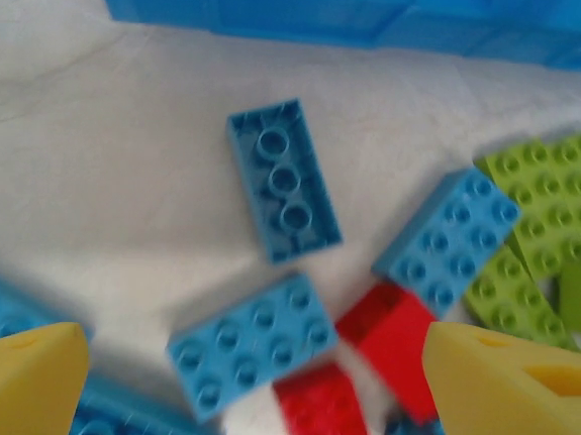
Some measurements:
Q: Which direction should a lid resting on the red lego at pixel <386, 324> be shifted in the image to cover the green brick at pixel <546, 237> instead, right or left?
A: right
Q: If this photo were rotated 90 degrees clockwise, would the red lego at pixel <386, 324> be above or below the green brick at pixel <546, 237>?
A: above
